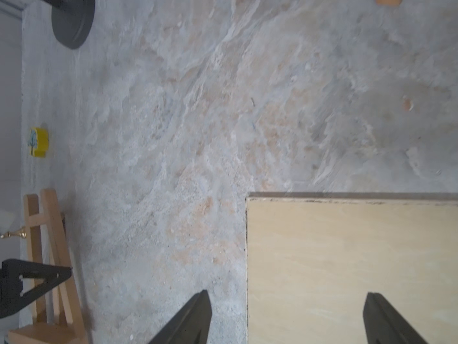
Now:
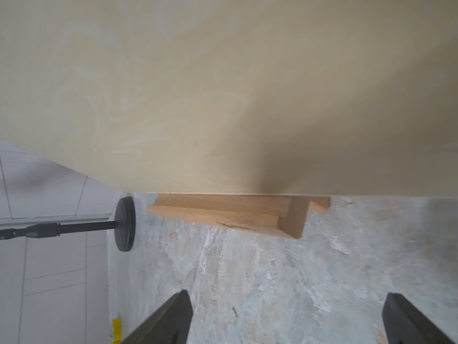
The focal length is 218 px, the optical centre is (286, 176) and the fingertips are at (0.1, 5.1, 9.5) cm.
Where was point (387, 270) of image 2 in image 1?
[432, 55]
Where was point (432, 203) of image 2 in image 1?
out of view
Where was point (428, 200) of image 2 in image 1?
out of view
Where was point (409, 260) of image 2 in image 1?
[454, 47]
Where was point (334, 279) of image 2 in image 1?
[380, 65]
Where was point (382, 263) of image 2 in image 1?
[430, 50]
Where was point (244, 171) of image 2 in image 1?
out of view
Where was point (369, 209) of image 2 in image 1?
[437, 7]
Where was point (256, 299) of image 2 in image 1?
[285, 88]
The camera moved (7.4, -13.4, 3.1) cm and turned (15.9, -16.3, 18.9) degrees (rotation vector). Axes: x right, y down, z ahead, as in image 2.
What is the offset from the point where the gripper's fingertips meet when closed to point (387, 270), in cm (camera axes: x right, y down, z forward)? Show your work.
Match in image 1: (432, 55)
Lens distortion: small
Without the rotation = (432, 55) rotated by (-15.9, 16.3, -18.9) degrees = (464, 55)
Shift in y = 55 - 270 = -215 px
Pixels from centre = 55 - 176 = -121 px
Depth = (focal length * move down - pixels from centre * move ahead) / shift = (218 * (-13.4) - (-121) * 3.1) / (-215) = (-2921.2 - (-375.1)) / (-215) = -2546.1 / (-215) = 11.8 cm
Right of the camera ≈ 5.5 cm
Down from the camera ≈ 4.7 cm
From the fingertips = (right, down, depth) - fingertips = (5.5, 4.7, 11.8) - (0.1, 5.1, 9.5) = (5.4, -0.4, 2.3) cm
Between the fingers? no
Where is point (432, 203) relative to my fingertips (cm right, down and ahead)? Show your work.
Match in image 1: out of view, so can't triangulate
Estimated depth ≈ 11.4 cm
Right of the camera = (x - centre x) * depth / focal length = (432 - 286) * 11.4 / 218 = 7.6 cm
Down from the camera = (y - centre y) * depth / focal length = (203 - 176) * 11.4 / 218 = 1.4 cm
From the fingertips = (right, down, depth) - fingertips = (7.6, 1.4, 11.4) - (0.1, 5.1, 9.5) = (7.5, -3.7, 1.9) cm
Between the fingers? no
